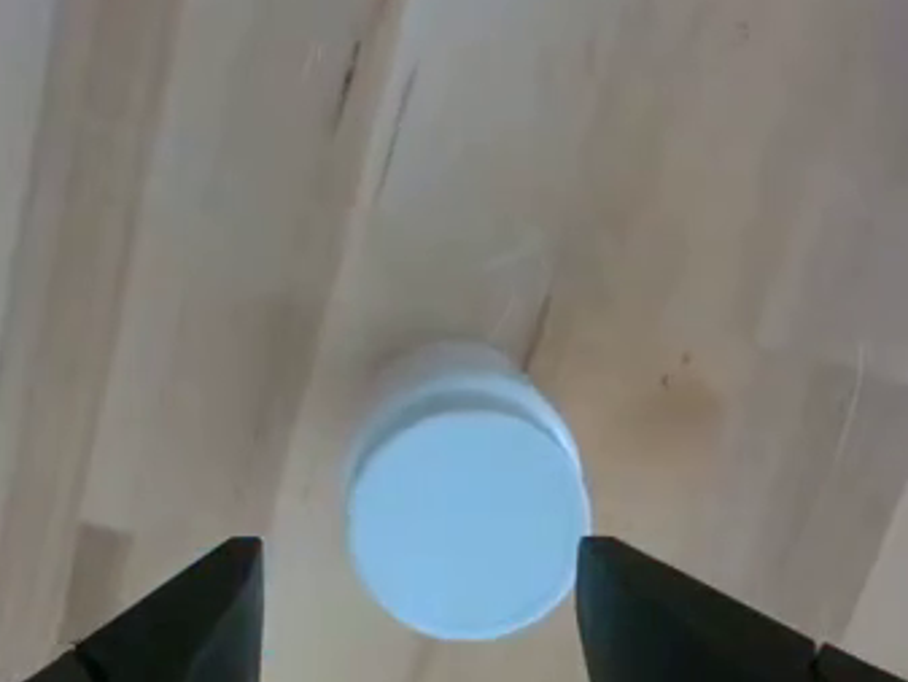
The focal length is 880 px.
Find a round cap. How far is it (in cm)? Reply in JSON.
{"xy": [464, 489], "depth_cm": 12.4}
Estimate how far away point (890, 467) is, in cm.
18.9
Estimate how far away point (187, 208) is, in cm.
18.7
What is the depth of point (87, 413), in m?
0.198
